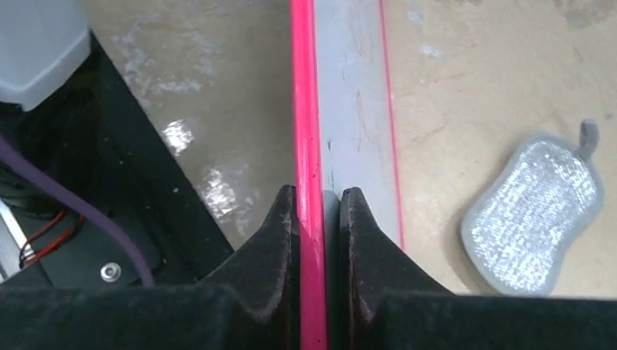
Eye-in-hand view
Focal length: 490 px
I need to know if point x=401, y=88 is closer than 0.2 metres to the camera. No.
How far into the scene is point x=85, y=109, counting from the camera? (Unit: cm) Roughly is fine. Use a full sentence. In this image, the depth of point x=85, y=109 is roughly 27 centimetres.
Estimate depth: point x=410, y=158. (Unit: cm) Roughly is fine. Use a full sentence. Point x=410, y=158 sits 41 centimetres from the camera.
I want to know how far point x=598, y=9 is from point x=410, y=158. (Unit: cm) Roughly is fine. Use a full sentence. Between point x=598, y=9 and point x=410, y=158, the distance is 28 centimetres.
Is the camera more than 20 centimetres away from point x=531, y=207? Yes.
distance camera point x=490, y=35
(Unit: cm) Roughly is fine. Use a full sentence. The distance from the camera to point x=490, y=35 is 45 centimetres.
